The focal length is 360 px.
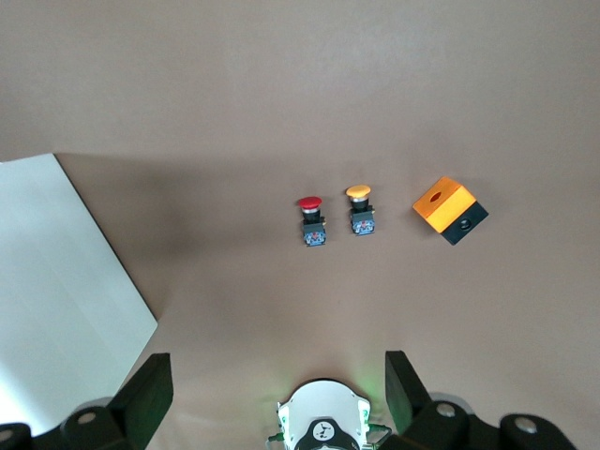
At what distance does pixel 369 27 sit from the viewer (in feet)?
1.70

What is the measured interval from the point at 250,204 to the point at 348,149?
18.4 cm

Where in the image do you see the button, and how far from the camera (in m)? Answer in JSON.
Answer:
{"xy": [309, 218], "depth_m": 0.596}

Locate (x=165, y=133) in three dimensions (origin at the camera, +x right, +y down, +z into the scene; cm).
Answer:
(-21.6, -14.7, 57.1)

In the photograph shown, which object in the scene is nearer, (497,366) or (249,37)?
(249,37)

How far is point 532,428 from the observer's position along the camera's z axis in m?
0.09

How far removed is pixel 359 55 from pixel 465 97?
17.4 cm

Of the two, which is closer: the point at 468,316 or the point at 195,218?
the point at 195,218

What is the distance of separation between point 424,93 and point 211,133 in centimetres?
33.3

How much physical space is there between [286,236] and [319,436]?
1.136 ft

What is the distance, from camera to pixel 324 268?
0.65 meters

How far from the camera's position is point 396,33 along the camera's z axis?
0.52 meters

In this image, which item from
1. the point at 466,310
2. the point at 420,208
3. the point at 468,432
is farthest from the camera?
the point at 466,310

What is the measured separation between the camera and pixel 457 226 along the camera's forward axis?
0.54m

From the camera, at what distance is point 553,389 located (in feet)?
2.41

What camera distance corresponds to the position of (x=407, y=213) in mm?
611

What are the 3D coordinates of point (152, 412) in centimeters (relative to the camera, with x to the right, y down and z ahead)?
(-5.5, 6.8, 13.1)

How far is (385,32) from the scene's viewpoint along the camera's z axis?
520 millimetres
